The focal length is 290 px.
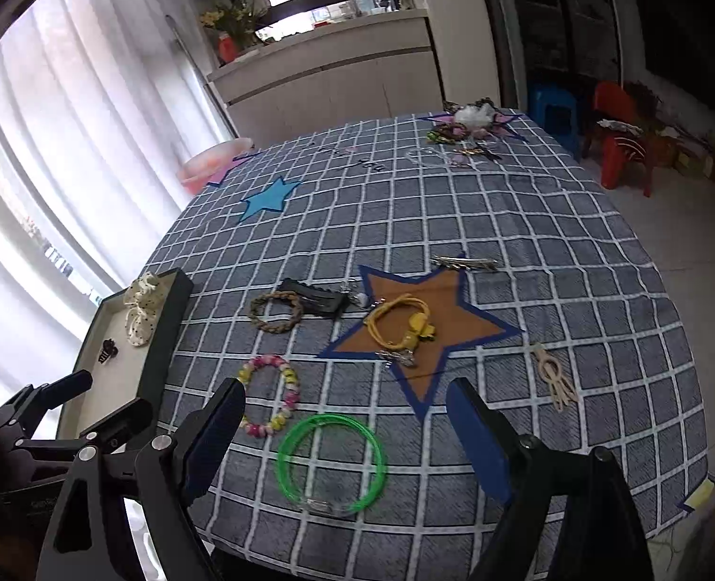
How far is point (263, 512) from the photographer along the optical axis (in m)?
0.160

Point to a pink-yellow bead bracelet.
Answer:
(270, 394)

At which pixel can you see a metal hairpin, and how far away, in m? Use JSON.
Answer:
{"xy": [465, 263], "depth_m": 0.260}

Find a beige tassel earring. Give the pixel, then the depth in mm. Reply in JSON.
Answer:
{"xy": [554, 373], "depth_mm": 173}

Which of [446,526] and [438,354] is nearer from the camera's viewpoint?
[446,526]

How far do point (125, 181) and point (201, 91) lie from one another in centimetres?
81.6

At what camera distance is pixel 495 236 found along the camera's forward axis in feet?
0.905

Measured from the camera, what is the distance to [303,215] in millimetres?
386

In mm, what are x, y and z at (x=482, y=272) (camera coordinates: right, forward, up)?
(116, 252, 17)

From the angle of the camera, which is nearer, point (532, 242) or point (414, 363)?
point (414, 363)

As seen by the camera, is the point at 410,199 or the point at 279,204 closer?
the point at 410,199

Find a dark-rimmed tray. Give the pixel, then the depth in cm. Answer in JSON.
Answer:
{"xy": [170, 323], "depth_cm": 29.3}

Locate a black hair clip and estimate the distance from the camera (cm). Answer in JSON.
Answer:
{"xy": [316, 298], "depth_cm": 27.3}

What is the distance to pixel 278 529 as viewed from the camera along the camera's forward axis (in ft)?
0.492

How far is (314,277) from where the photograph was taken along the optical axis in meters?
0.301

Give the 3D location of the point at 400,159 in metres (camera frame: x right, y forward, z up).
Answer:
(0.069, 0.428, 0.208)

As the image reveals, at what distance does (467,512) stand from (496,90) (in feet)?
5.180

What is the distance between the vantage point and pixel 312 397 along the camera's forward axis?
21.5 centimetres

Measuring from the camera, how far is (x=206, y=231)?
1.457ft

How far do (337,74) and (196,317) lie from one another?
4.714 ft

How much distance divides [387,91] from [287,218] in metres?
1.287

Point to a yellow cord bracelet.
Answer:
(401,325)

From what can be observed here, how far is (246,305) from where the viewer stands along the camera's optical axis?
300mm
